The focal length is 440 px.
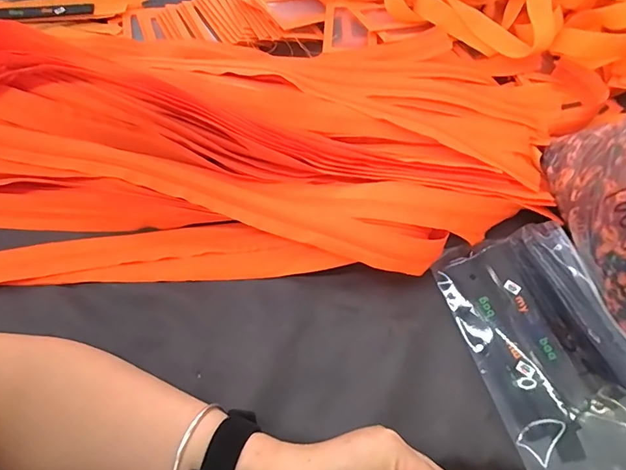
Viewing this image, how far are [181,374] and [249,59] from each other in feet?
1.123

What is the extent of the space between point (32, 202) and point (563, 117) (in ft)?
1.777

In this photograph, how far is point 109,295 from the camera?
0.378m

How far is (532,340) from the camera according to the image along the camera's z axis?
35.1 centimetres

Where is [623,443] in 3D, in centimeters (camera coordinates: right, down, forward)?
(22.5, 15.1, 32.6)

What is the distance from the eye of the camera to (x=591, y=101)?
1.501 ft

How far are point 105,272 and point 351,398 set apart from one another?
0.776 feet

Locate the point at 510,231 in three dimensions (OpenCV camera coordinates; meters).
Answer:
(0.184, -0.004, 0.409)

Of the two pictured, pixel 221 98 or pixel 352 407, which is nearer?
pixel 352 407

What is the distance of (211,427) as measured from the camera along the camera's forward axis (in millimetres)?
279

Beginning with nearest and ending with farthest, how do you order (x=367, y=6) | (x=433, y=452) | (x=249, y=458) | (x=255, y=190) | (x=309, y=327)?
(x=249, y=458) < (x=433, y=452) < (x=309, y=327) < (x=255, y=190) < (x=367, y=6)

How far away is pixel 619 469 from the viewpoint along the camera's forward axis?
318 millimetres

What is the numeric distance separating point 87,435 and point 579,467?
1.103 feet

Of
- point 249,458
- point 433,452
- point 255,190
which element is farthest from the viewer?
point 255,190

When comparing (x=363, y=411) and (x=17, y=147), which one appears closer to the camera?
(x=363, y=411)

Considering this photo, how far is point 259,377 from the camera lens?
351mm

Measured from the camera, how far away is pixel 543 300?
0.371 meters

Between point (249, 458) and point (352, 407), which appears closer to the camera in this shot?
point (249, 458)

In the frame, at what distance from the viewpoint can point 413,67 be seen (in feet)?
1.604

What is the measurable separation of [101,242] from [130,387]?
0.546 feet

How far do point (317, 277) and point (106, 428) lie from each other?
0.191 m

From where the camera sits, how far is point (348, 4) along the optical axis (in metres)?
0.553

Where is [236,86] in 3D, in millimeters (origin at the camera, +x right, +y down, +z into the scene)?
(-76, -149, 428)
